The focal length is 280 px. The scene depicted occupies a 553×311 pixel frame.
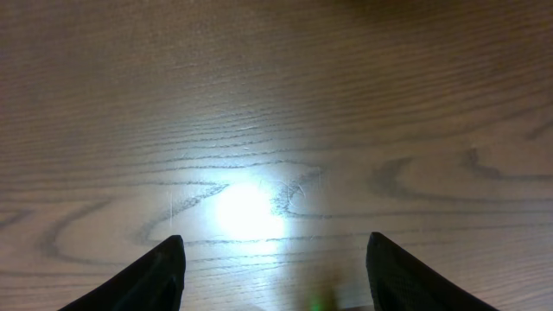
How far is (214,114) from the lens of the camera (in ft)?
0.764

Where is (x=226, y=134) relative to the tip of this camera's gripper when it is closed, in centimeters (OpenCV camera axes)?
(-4.0, -5.2, 14.4)

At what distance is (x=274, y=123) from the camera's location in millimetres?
235

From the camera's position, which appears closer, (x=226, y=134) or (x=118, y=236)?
(x=226, y=134)

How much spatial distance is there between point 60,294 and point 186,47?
292mm

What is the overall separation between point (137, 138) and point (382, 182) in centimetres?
21.9

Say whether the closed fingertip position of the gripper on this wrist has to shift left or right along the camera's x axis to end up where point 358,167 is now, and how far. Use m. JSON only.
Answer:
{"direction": "right", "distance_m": 0.075}

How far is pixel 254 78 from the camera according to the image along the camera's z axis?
224 mm

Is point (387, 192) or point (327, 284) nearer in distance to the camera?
point (387, 192)

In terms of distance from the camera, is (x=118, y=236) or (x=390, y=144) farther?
(x=118, y=236)

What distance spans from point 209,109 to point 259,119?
4.2 cm

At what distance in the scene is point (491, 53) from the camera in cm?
21.7

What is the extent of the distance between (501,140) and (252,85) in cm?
21.8

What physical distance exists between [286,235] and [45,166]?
22.8 centimetres

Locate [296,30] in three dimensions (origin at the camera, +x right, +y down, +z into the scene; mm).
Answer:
(17, -94, 212)

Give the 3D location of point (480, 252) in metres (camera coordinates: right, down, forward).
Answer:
(0.207, 0.098, 0.277)

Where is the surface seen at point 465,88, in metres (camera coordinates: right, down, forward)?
(0.155, -0.053, 0.225)

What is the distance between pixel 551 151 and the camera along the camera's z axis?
0.243 meters

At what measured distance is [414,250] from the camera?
276mm

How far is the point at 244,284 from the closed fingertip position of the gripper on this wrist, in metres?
0.223

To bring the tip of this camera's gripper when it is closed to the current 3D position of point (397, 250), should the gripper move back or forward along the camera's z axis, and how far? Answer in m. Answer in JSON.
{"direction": "back", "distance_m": 0.017}

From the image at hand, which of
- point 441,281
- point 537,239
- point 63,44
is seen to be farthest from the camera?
point 537,239

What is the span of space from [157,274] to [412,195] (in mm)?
242

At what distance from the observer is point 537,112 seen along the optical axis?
232 mm

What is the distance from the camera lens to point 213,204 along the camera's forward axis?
0.260 m

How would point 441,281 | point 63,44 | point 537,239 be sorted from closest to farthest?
point 441,281 < point 63,44 < point 537,239

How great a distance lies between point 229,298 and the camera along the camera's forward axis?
0.297 meters
